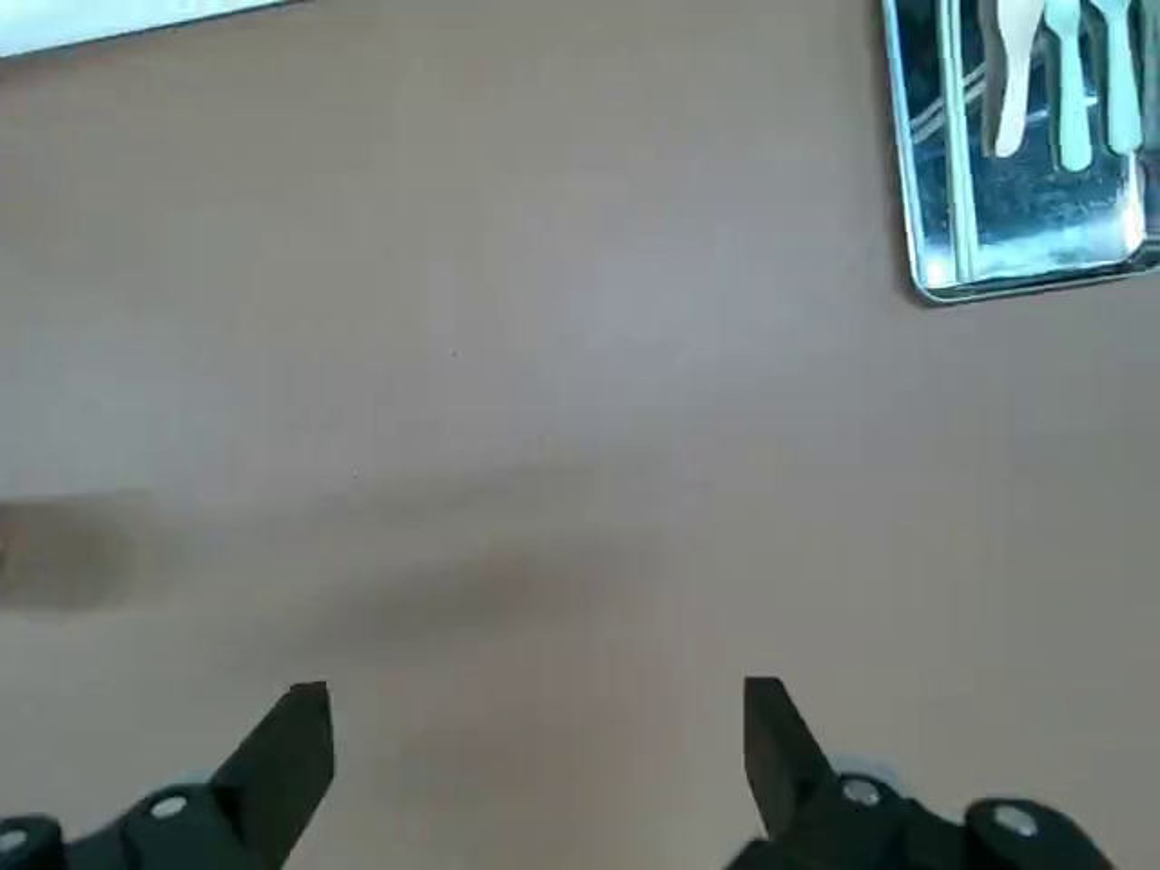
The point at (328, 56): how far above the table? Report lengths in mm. About 0 mm
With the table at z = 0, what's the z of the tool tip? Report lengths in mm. About 426 mm
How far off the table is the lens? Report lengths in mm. About 577 mm
